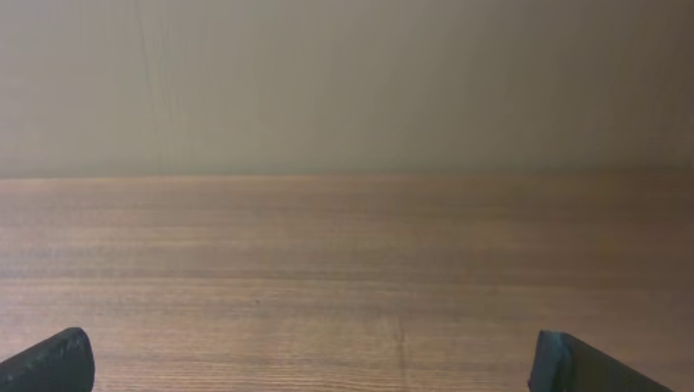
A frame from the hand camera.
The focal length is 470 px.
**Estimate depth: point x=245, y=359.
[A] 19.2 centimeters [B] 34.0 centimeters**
B

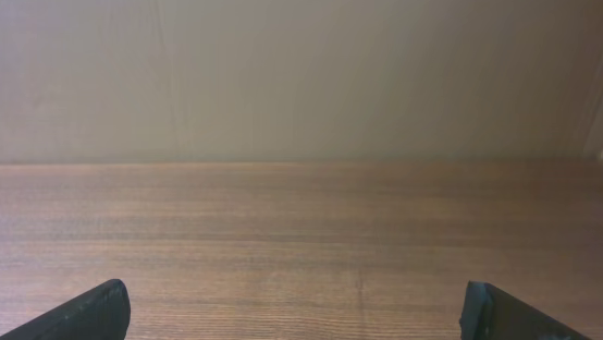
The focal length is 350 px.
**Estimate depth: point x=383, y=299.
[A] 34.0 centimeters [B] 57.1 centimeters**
A

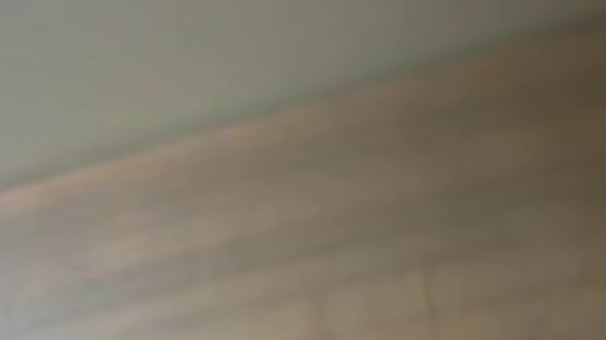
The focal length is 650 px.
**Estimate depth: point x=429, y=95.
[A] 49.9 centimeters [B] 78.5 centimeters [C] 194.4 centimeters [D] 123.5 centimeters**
B

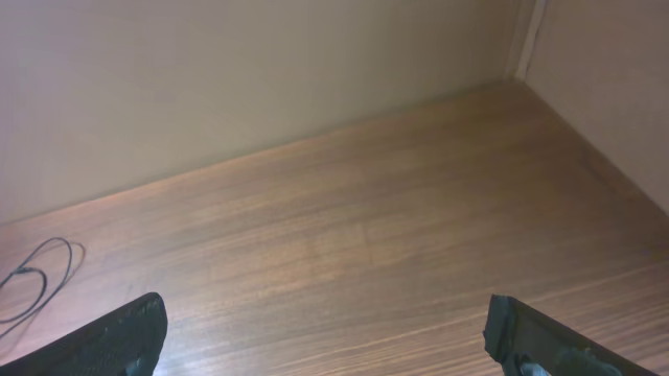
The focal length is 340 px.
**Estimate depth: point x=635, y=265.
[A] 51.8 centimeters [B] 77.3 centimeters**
A

